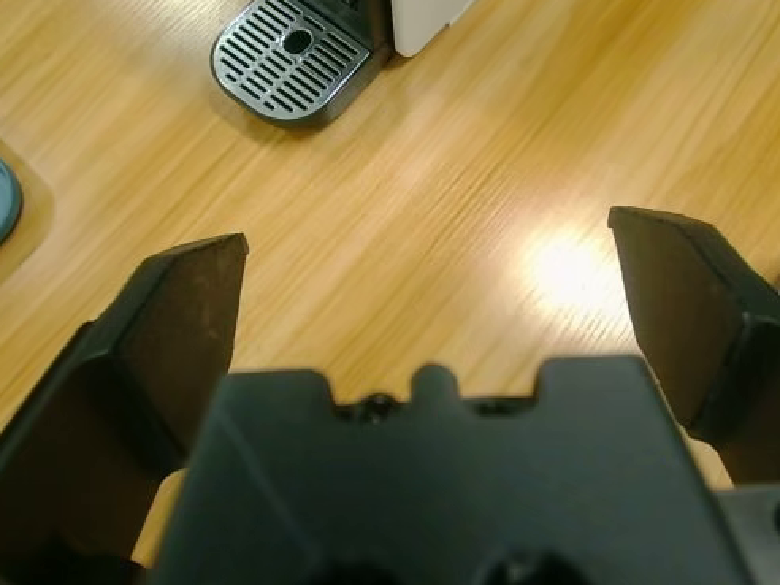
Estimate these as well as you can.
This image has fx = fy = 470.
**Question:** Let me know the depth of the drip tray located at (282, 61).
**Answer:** approximately 0.290 meters

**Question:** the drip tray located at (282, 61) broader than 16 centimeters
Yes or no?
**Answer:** no

